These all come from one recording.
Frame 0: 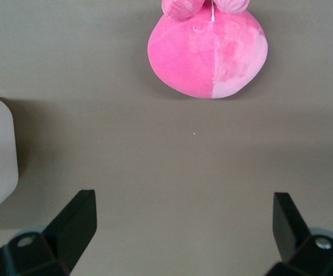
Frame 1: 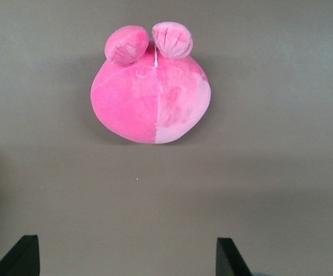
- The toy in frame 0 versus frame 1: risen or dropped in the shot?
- Risen
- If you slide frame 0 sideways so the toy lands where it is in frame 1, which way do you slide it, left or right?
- Left
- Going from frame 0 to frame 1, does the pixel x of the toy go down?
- Yes
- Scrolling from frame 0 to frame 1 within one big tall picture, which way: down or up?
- Up
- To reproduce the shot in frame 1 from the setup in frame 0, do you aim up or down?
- Up
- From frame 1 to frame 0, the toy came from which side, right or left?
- Left
